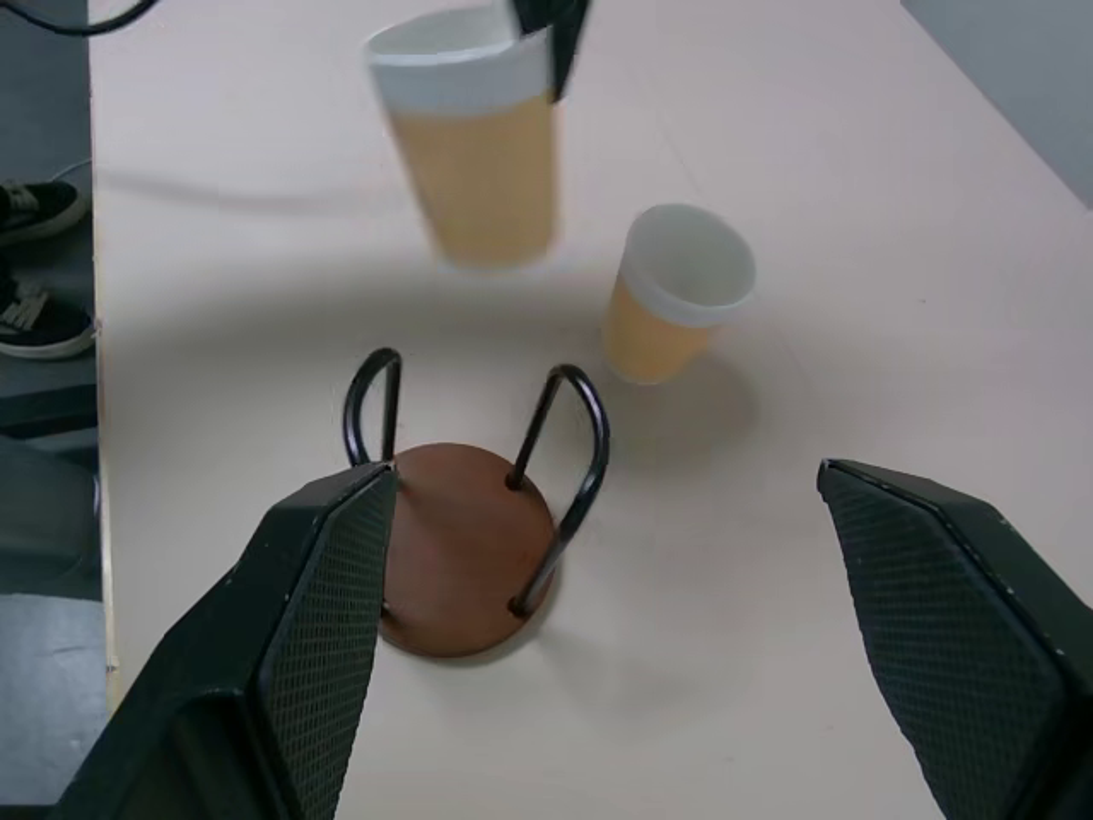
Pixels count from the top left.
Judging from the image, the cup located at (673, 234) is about 3.8 in long.
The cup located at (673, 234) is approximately 2.3 in in width.
